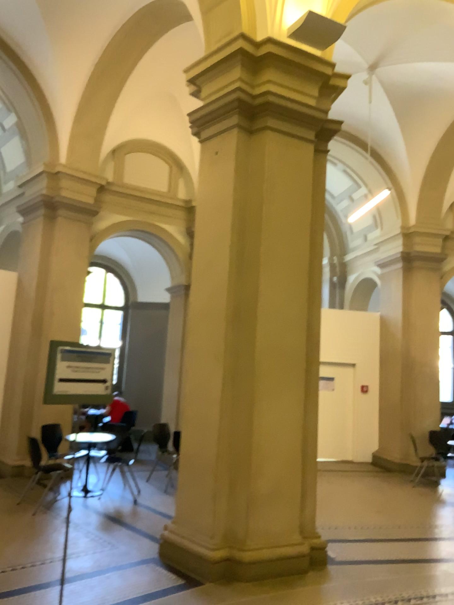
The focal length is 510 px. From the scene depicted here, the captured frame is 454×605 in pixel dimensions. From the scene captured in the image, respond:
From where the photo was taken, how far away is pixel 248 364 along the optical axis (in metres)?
4.48

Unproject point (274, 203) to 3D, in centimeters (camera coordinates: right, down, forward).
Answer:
(45, -86, 472)

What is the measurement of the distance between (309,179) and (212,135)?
1.03m

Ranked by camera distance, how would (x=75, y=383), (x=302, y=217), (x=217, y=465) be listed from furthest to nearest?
(x=302, y=217) → (x=217, y=465) → (x=75, y=383)

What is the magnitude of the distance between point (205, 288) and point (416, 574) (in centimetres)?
315

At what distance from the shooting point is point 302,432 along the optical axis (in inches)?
189

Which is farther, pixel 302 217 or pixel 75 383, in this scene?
pixel 302 217

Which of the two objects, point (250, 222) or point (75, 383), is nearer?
point (75, 383)

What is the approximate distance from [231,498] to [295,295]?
1.90 m

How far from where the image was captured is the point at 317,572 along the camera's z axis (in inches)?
175

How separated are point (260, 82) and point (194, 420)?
3.21m

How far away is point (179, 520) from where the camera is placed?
443 centimetres

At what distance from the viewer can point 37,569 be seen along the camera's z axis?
13.4ft

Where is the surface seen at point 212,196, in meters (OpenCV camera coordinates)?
(-0.12, -0.94, 4.78)

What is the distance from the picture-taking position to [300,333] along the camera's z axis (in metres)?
4.82

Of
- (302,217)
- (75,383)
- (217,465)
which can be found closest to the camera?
(75,383)

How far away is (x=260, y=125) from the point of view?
477 cm

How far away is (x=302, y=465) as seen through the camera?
4.76 m

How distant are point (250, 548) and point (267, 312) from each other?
200cm

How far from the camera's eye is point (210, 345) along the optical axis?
15.0 feet

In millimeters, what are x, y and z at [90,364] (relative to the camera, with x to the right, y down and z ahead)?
(-902, 451, 3367)

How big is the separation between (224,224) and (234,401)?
1.59 m
